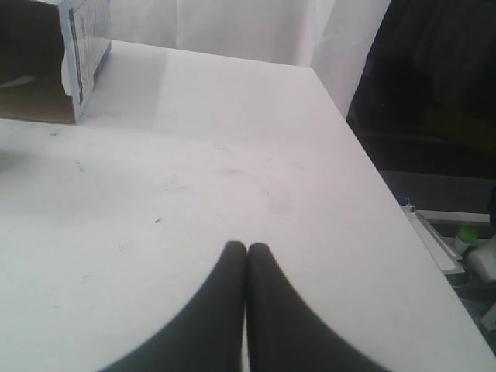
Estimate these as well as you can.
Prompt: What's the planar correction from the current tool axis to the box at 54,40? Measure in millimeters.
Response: left 186 mm, up 58 mm

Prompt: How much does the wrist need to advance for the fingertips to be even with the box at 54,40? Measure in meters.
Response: roughly 0.303 m

